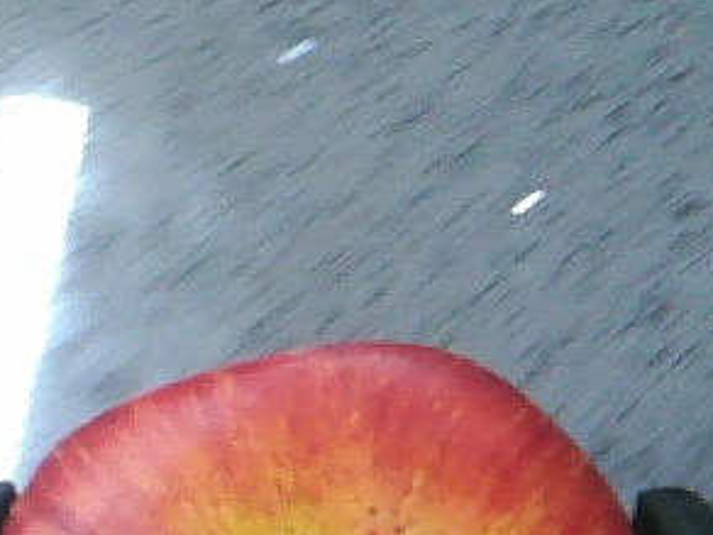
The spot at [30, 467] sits 262 mm from the camera.
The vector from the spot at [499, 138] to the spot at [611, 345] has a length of 50 mm.
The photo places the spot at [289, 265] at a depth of 262 mm.
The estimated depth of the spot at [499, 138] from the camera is 260 mm.
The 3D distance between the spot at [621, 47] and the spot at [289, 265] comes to 85 mm.
